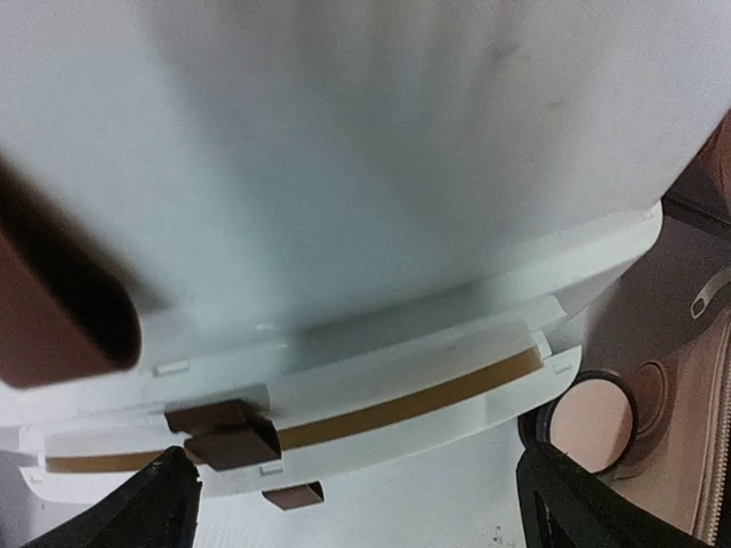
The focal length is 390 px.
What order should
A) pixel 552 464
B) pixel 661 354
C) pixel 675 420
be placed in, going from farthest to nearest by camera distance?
pixel 661 354 → pixel 675 420 → pixel 552 464

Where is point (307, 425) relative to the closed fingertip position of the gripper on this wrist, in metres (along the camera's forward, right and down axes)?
(0.044, -0.019, 0.004)

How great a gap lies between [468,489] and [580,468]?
0.136 metres

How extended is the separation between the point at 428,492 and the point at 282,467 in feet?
0.322

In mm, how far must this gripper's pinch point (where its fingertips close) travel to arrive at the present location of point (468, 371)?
66

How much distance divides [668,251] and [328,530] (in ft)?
1.041

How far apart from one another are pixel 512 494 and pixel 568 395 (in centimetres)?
7.3

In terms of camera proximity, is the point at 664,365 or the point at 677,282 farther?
the point at 677,282

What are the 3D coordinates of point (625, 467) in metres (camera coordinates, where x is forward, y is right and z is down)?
(0.145, 0.131, 0.094)

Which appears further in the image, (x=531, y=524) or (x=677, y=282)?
(x=677, y=282)

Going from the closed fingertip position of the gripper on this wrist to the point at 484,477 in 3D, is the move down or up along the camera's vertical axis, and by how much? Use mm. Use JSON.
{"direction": "down", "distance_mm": 61}

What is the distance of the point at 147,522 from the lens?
0.067m

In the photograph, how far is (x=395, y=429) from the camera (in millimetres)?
138

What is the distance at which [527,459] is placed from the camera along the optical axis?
0.096 meters

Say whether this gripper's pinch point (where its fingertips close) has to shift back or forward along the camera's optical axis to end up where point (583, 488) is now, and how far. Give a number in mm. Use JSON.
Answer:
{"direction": "back", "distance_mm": 28}

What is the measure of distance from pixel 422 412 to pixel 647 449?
114 mm

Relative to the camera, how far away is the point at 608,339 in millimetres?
221

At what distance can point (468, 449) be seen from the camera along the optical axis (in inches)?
7.81

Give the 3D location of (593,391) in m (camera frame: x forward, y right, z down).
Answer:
(0.156, 0.111, 0.054)

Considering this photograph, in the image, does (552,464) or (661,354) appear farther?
(661,354)

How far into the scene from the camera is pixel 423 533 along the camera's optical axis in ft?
0.585

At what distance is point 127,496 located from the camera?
0.066 m

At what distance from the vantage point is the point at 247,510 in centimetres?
18.7

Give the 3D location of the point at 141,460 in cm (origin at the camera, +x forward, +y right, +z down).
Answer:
(13.2, -8.9, 7.6)

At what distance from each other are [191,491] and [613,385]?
181 mm

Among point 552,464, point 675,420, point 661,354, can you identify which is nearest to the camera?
point 552,464

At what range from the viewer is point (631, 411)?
0.494 ft
